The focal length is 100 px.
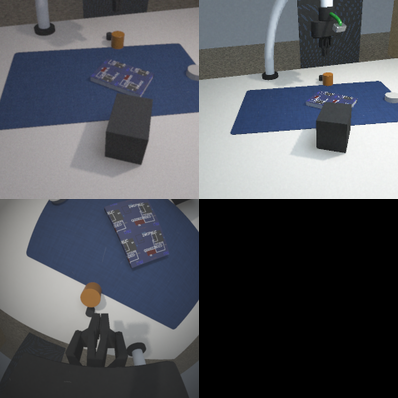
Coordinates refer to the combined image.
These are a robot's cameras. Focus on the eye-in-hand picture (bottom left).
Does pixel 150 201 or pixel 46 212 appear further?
pixel 46 212

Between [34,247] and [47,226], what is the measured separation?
74 millimetres

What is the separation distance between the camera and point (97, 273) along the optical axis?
0.878 feet

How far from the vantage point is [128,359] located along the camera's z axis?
1.498m

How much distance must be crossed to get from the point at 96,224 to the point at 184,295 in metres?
0.373

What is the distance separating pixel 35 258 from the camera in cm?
25.4

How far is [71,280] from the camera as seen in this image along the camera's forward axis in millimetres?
282

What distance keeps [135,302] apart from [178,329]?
29.0 cm

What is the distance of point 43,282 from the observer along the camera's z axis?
29.0 cm

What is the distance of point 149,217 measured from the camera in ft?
0.564

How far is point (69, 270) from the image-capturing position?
267mm

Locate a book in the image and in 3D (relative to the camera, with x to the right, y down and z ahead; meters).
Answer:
(137, 230), at (0.089, -0.164, 0.192)

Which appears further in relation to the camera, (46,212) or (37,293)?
(37,293)

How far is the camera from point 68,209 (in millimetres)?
188

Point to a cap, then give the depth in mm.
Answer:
(89,311), 297 mm

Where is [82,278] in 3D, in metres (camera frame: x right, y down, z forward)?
(-0.047, -0.055, 0.277)

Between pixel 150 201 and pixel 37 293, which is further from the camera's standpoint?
pixel 37 293

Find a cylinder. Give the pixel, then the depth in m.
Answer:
[91, 294], 0.240 m

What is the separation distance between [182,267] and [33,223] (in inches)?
19.36

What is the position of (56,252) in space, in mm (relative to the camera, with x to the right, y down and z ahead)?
(-124, -128, 245)
